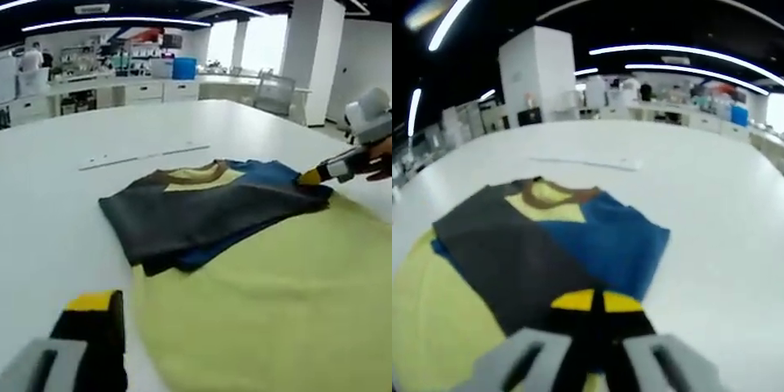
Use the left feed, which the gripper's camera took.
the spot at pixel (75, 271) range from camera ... 230mm
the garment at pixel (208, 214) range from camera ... 310mm
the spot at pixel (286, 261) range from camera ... 243mm
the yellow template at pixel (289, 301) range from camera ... 197mm
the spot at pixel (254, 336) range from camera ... 170mm
